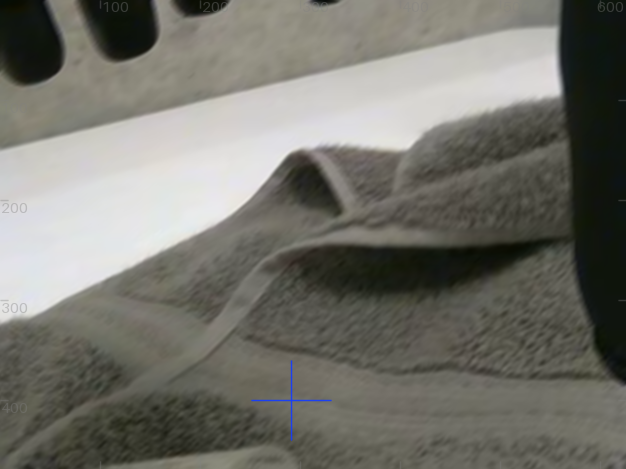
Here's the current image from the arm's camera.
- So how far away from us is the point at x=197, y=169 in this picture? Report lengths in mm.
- 550 mm
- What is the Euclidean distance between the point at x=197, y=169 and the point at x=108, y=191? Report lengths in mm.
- 64 mm
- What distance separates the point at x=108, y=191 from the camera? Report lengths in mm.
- 524 mm
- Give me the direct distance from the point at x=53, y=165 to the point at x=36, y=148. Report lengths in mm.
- 44 mm
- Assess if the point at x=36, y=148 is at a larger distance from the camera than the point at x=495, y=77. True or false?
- false
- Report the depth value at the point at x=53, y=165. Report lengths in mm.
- 574 mm
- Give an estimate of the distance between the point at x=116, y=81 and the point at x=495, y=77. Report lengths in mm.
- 340 mm
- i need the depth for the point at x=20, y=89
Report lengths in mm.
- 611 mm
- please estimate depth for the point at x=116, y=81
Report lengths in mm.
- 655 mm
